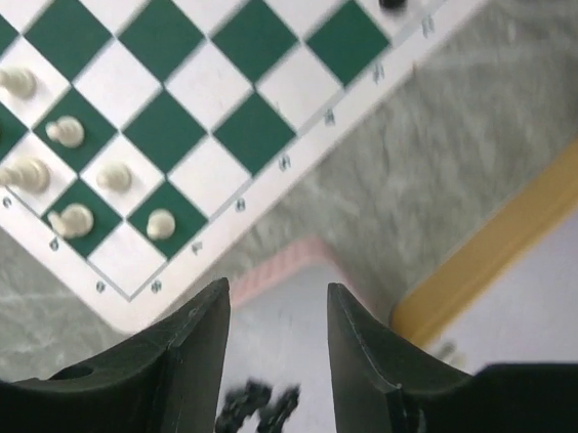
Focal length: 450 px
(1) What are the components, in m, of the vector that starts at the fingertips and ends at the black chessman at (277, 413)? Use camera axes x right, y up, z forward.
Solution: -0.005, -0.096, 0.141
